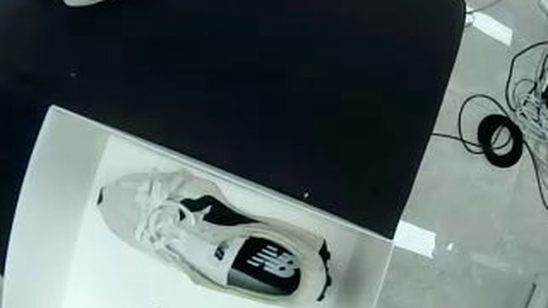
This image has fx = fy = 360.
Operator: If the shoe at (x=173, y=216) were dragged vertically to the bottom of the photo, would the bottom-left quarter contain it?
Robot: yes
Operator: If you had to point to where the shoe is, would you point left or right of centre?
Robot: left
